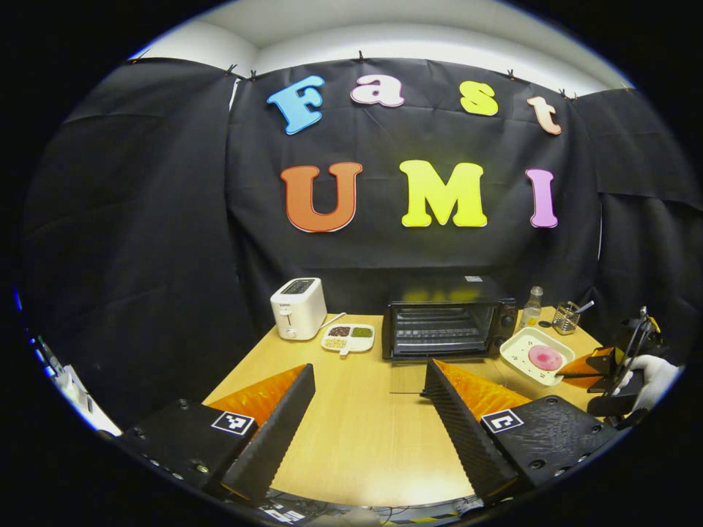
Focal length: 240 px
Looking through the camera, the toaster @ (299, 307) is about 63.3 cm away.
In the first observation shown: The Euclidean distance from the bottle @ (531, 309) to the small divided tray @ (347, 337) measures 54.7 cm.
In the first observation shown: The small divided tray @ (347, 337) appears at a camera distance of 65.0 cm.
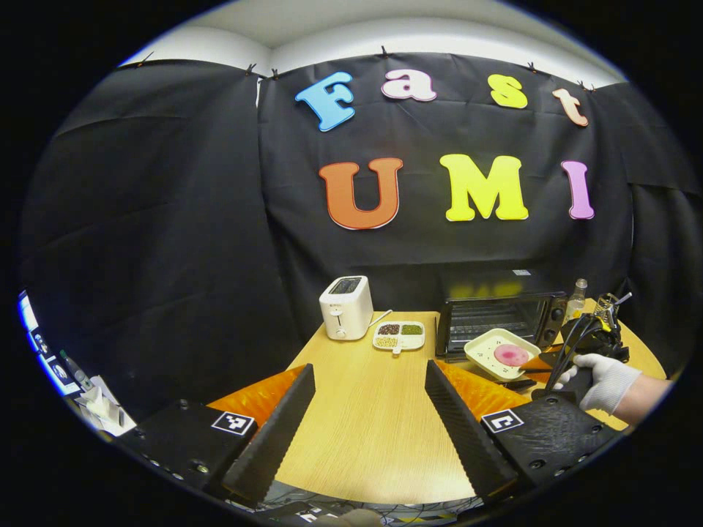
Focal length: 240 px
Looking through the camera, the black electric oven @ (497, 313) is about 59.2 cm away.
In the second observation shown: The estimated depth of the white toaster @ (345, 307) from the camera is 63.0 cm.
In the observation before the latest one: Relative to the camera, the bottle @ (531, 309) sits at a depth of 50.4 cm.
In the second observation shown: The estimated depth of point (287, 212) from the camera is 84.2 cm.
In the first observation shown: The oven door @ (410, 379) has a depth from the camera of 47.0 cm.
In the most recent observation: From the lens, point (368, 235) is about 84.8 cm away.
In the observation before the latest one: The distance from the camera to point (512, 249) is 76.1 cm.
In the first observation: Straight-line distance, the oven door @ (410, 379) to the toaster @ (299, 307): 36.5 cm.
